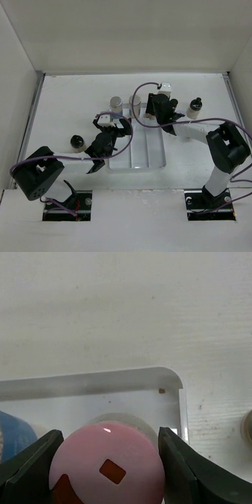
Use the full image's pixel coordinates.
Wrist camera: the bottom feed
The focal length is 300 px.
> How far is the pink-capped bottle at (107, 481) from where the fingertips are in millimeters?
approximately 40 mm
